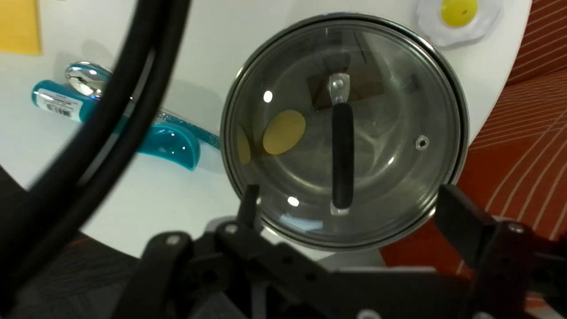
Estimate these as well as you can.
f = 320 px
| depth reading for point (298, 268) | 8.8 centimetres |
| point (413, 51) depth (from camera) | 22.7 centimetres |
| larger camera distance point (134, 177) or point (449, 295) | point (134, 177) |
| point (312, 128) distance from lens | 33.1 centimetres |
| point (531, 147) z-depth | 37.4 centimetres |
